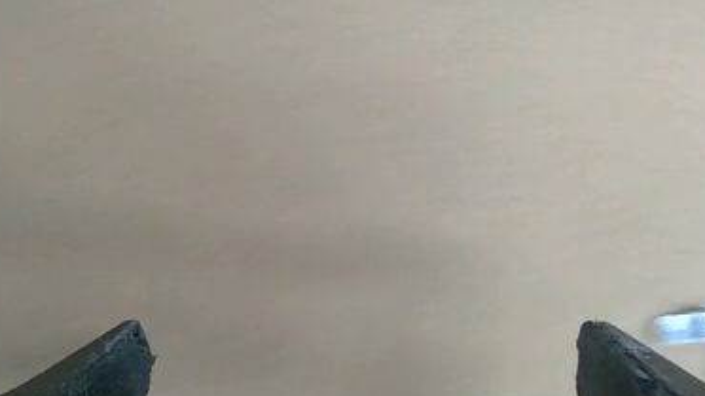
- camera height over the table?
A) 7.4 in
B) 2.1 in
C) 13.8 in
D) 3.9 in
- A)
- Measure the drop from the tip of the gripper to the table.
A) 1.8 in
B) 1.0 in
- A)
